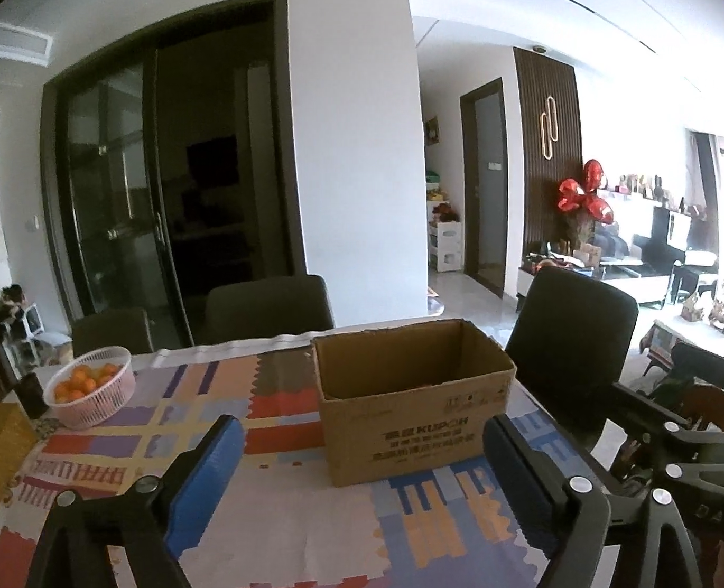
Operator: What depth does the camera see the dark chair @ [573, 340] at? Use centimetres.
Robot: Roughly 72.7 cm from the viewpoint.
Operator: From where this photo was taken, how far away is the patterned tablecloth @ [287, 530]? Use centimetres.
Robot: Estimated at 30.2 cm.
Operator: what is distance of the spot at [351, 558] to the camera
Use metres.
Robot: Around 0.265 m.
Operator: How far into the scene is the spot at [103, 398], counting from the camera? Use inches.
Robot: I'd say 18.9 in.
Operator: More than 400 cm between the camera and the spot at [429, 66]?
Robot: no
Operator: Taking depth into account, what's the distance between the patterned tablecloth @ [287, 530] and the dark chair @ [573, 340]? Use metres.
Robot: Roughly 0.798 m in a straight line.
